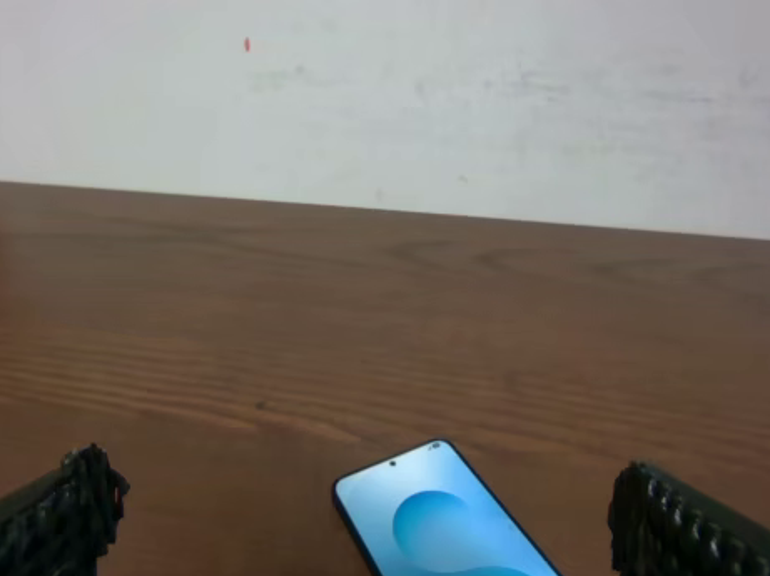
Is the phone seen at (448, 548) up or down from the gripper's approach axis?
Down.
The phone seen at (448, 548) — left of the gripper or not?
no
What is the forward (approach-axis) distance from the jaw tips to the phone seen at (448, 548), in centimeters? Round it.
11 cm forward.
